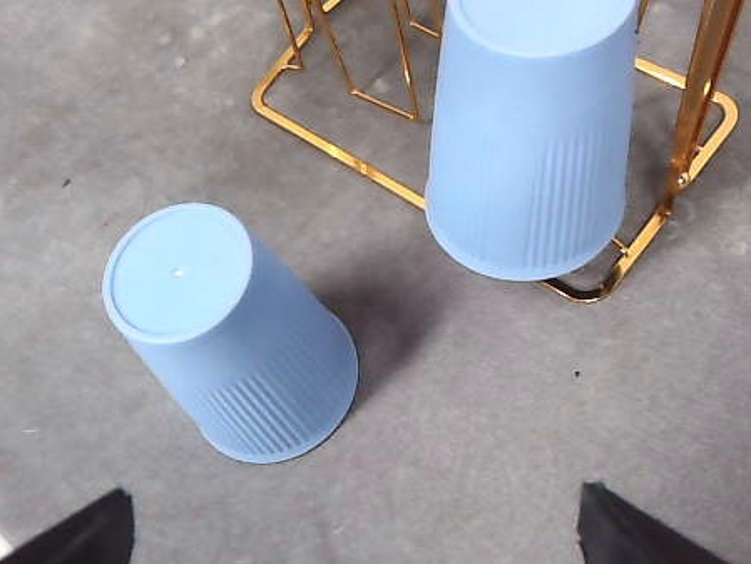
The rack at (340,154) sits 40.1 cm from the camera.
I need to move sideways to line up with the rack, and the move is 0.9 cm to the left.
In the gripper's frame, the rack sits relative to its pointing line, up or down, at 1.4 cm up.
